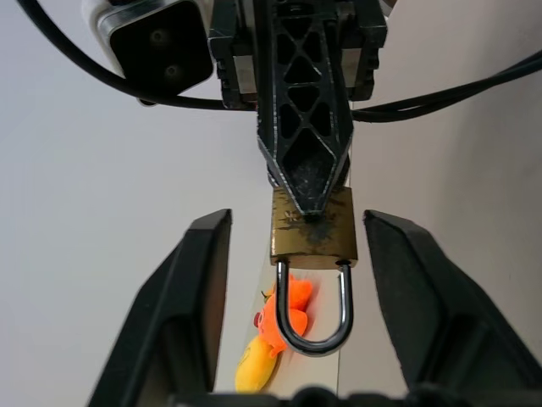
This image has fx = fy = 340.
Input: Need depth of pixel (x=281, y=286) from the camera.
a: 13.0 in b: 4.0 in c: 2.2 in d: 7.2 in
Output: b
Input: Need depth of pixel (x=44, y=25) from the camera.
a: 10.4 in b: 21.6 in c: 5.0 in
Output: c
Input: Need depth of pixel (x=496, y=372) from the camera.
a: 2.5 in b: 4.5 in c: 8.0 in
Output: a
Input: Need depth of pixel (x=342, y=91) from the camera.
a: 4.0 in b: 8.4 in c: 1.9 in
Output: a
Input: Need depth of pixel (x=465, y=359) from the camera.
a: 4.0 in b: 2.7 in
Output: b
